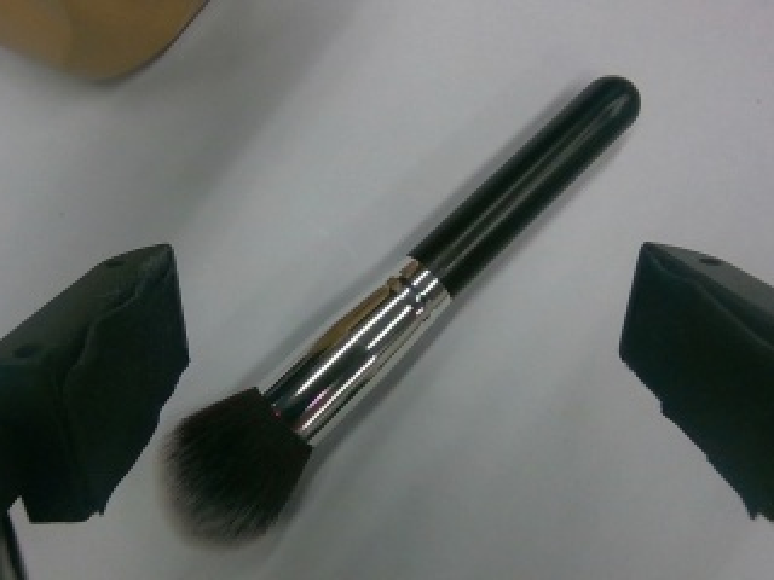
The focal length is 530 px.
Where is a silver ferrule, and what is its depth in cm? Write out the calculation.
Position in the image: (337, 368)
Endpoints: (283, 420), (433, 276)
Size in pixels = √((433 − 283)² + (420 − 276)²) = 208 px
Actual size ≈ 5.1 cm
Depth = focal length × actual size ÷ size in pixels = 530 × 5.1 ÷ 208 = 13.0 cm
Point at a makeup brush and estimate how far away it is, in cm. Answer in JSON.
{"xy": [240, 445], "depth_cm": 11.9}
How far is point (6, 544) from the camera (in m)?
0.054
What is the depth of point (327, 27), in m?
0.147
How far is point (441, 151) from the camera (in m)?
0.149
